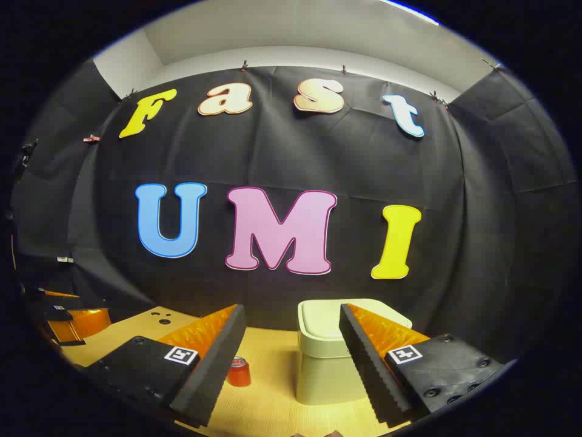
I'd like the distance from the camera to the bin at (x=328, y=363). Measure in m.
approx. 0.208m
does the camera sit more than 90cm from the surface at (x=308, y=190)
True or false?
false
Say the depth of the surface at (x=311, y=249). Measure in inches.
approx. 23.8in
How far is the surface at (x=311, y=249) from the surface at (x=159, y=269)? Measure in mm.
approx. 607mm
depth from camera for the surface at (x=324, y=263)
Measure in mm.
approx. 605mm
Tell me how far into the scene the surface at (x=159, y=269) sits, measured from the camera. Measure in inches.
approx. 24.7in
